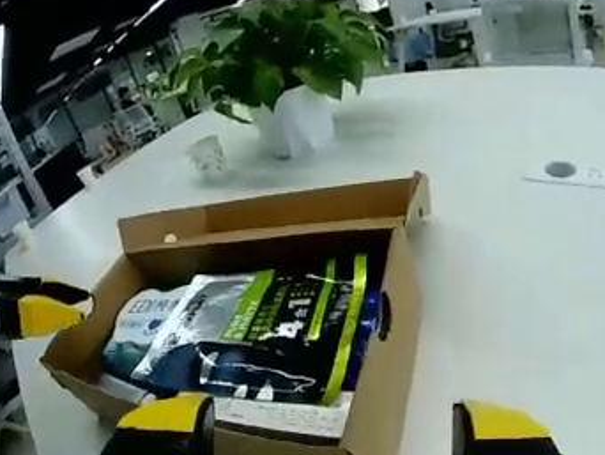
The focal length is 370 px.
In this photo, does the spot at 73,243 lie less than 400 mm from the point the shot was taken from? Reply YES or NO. NO.
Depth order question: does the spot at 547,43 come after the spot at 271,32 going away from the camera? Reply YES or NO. YES.
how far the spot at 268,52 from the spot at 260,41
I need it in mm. ~23 mm.
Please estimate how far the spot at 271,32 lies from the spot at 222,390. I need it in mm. ~544 mm.
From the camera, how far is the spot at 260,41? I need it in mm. ~558 mm.
